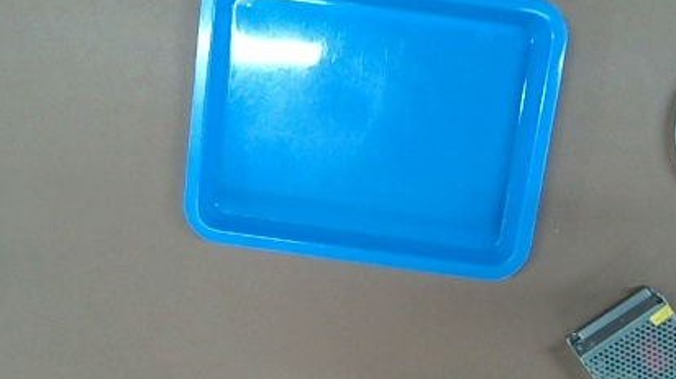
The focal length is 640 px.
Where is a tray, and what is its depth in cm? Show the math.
Location: (374, 110)
Edges: (194, 94), (548, 142)
Span in pixels = √((548 - 194)² + (142 - 94)²) = 357 px
Real span ≈ 33.2 cm
Depth = focal length · real span / span in pixels = 640 · 33.2 / 357 = 59.5 cm
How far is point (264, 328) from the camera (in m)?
0.658
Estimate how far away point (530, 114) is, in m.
0.599
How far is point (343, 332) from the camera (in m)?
0.658
